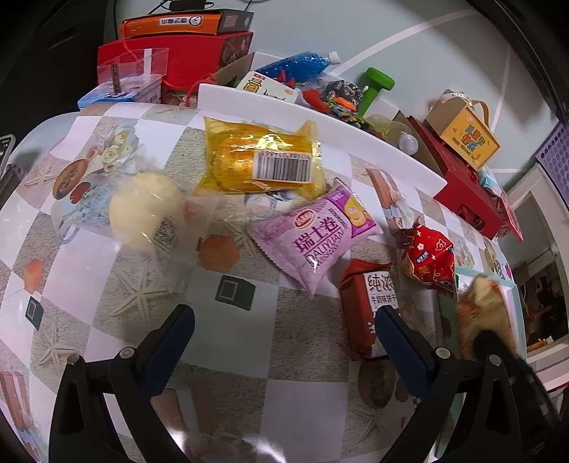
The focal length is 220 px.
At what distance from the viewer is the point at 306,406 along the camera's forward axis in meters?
0.117

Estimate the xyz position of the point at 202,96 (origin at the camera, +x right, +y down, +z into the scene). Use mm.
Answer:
(-104, -192, 221)

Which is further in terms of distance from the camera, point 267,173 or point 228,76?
point 228,76

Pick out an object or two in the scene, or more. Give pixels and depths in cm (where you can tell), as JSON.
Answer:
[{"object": "white board", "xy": [320, 118], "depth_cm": 23.8}, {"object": "red biscuit pack", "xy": [370, 306], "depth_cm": 14.1}, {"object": "purple Swiss roll packet", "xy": [316, 232], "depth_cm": 14.5}, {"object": "red candy bag", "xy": [430, 256], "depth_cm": 16.4}, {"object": "yellow gift box", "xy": [466, 139]}, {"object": "clear-wrapped pale bun", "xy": [145, 210]}]

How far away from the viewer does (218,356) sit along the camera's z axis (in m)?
0.119

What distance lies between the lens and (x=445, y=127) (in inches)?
14.56

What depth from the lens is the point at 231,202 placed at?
176 millimetres

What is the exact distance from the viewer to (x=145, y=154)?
165 millimetres

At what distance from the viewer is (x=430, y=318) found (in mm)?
184

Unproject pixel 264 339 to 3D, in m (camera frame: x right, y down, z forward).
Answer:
(-0.012, 0.061, 0.133)

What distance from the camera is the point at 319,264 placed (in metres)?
0.141

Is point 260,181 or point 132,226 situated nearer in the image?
point 132,226

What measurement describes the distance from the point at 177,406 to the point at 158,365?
0.060 meters

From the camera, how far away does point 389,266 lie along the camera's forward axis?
0.172 m

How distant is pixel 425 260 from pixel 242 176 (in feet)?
0.563

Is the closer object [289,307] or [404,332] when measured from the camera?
[404,332]

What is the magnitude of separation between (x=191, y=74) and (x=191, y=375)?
0.425m

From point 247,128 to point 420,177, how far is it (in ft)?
0.924
